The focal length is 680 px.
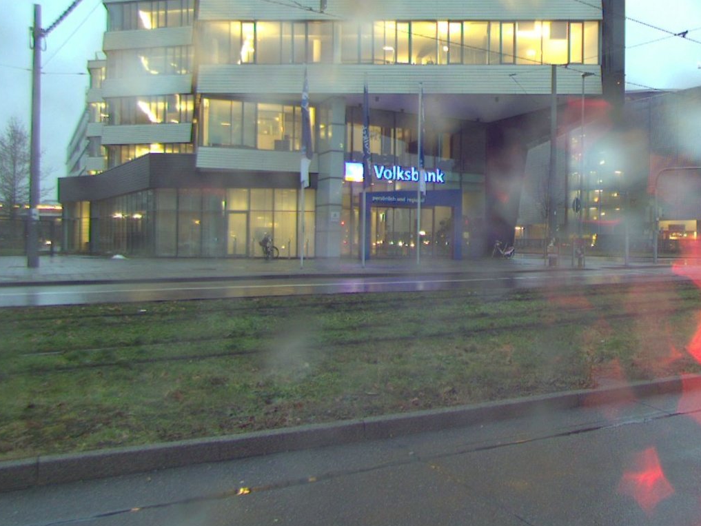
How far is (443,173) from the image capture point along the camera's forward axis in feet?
135

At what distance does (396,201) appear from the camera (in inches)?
1569

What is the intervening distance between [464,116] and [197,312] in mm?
33121

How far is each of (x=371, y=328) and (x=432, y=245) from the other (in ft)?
101

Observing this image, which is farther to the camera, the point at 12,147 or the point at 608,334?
the point at 12,147

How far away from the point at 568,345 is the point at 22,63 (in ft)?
76.9

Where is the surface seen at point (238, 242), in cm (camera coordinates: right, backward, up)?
(-614, -3948, 116)

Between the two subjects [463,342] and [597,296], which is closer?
[463,342]

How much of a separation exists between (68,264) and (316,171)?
58.0 ft

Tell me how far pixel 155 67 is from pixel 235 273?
40398mm

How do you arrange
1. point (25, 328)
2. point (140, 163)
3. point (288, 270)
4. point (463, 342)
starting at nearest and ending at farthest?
point (463, 342), point (25, 328), point (288, 270), point (140, 163)

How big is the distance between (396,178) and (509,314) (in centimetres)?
3296

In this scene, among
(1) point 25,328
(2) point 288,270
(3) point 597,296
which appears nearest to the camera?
(1) point 25,328

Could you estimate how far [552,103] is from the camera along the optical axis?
29830 millimetres

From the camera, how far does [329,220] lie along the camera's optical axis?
1434 inches

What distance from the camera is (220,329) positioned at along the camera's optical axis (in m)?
9.69

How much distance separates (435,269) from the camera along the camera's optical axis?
78.9ft

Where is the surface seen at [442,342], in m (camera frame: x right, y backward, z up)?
(1.12, -8.17, -0.92)

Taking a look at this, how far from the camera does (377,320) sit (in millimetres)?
10593

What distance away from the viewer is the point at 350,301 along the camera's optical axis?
1359cm

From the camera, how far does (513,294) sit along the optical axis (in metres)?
14.5

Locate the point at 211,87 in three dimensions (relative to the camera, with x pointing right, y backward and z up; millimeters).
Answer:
(-7063, -36202, 8740)

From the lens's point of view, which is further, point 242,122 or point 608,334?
point 242,122
